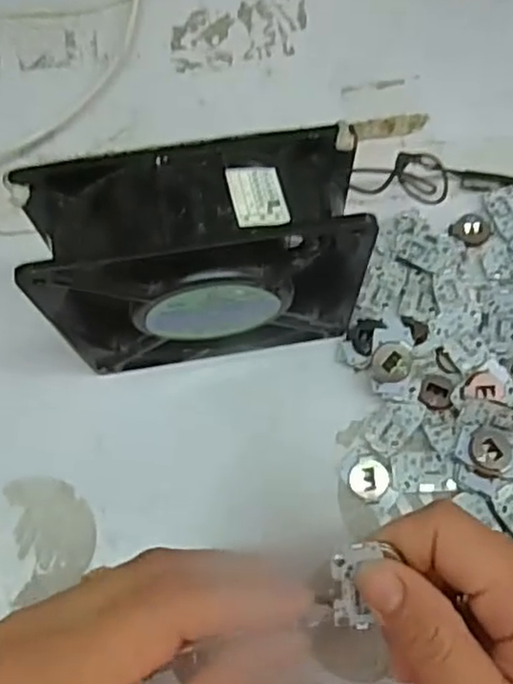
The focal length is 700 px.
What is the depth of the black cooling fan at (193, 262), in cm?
28.1
